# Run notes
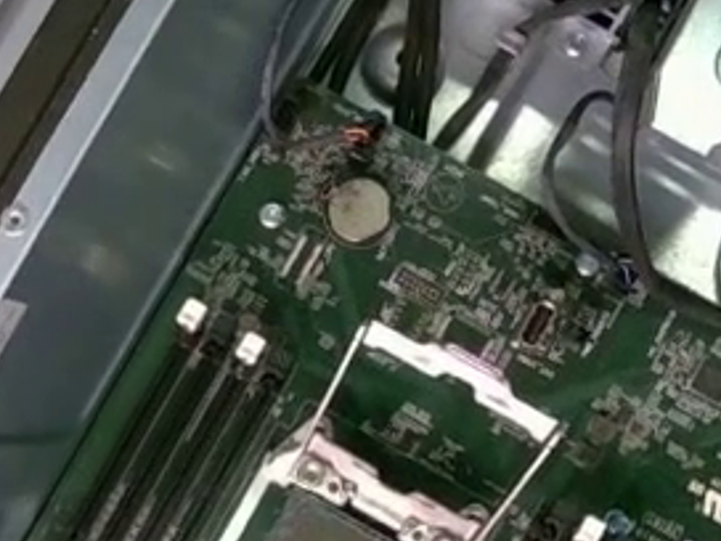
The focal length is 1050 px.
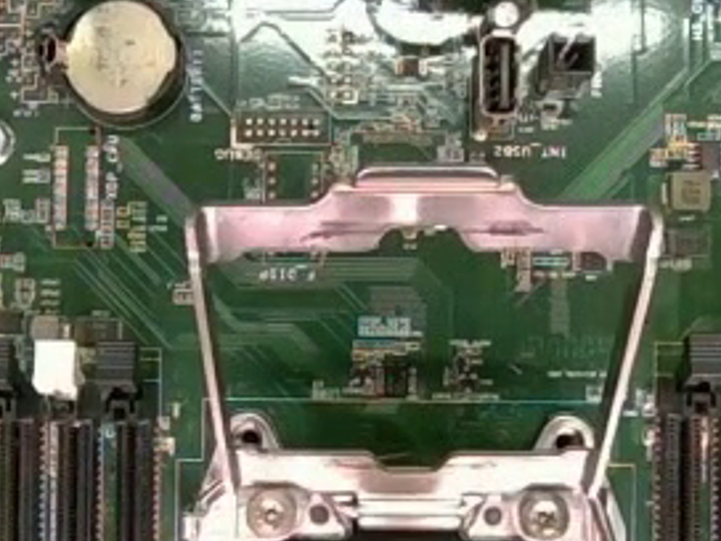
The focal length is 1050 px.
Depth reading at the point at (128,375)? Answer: roughly 7 inches
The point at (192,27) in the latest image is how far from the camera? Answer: roughly 8 inches
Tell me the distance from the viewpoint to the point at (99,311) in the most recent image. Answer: roughly 7 inches
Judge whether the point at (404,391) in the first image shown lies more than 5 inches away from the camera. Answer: yes
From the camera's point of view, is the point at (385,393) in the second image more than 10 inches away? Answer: no
